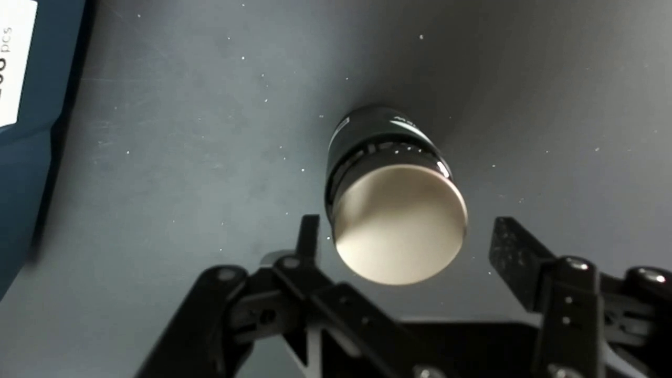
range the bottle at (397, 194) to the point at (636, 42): 208 mm
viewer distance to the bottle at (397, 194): 152 mm
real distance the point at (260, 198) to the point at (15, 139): 145 mm
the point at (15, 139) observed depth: 218 mm
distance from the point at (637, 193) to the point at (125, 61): 364 mm
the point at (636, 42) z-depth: 241 mm
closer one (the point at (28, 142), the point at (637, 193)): The point at (28, 142)
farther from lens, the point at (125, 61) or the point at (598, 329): The point at (125, 61)
